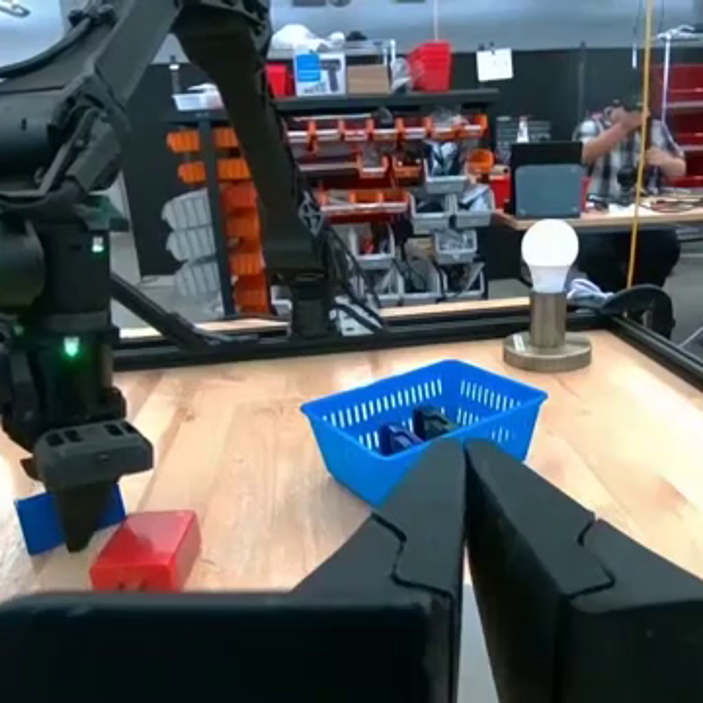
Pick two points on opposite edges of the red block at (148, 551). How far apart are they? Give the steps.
True span ≈ 5.3 cm
Edges: (102, 551), (198, 551)
Span in pixels = 198 - 102 = 96 px
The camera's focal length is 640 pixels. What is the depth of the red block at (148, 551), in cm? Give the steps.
Distance from the camera = focal length × true span / span in pixels = 640 × 5.3 / 96 = 35.3 cm
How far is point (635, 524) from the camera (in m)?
0.40
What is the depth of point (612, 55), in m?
3.74
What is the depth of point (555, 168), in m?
2.15
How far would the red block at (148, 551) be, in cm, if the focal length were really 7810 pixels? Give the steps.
Distance from the camera = focal length × true span / span in pixels = 7810 × 5.3 / 96 = 431.2 cm
